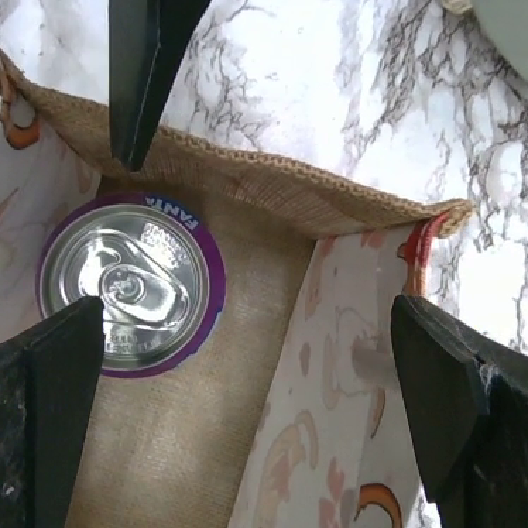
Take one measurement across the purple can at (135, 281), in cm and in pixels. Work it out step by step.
Physical span ≈ 6.1 cm
Opposite edges: (66, 217), (202, 343)
Apparent span = √((202 - 66)² + (343 - 217)²) = 185 px
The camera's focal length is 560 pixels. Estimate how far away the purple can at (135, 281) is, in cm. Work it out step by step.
Depth = focal length × physical span / apparent span = 560 × 6.1 / 185 = 18.5 cm
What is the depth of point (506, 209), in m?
0.321
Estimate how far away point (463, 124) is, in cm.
32.1
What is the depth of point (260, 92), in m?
0.306
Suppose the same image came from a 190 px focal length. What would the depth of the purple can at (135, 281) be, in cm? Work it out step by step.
Depth = focal length × physical span / apparent span = 190 × 6.1 / 185 = 6.3 cm
